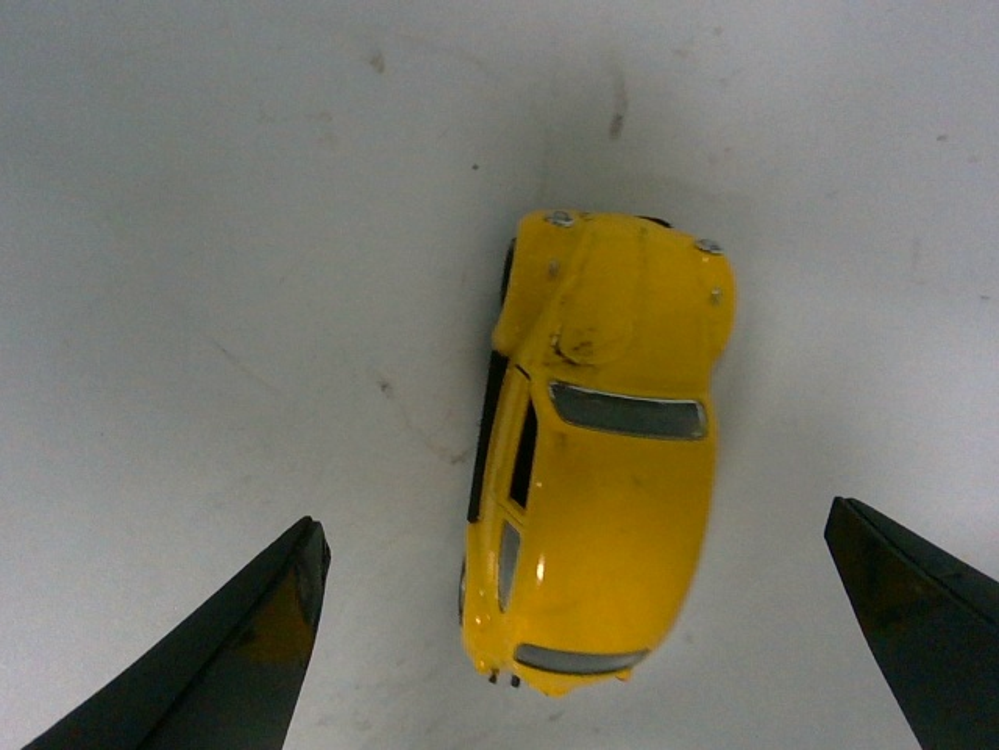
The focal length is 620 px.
How much length does the yellow beetle toy at (601, 453) have? Reply in plain English.
Answer: Roughly 0.092 m.
Which one's further back, the table at (236, 235) or the yellow beetle toy at (601, 453)? Reply in plain English.
Answer: That would be the table.
